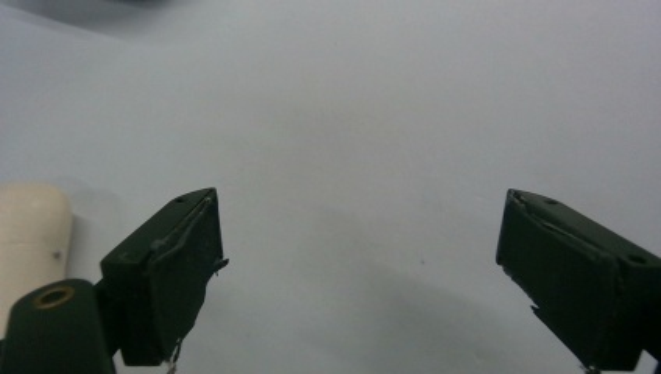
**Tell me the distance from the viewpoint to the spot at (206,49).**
about 0.202 meters

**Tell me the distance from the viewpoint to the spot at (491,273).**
about 0.139 meters

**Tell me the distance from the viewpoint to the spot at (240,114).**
about 0.177 meters

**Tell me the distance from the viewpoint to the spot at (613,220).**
about 0.153 meters

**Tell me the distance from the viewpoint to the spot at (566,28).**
about 0.224 meters

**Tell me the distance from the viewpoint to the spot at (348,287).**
about 0.134 meters

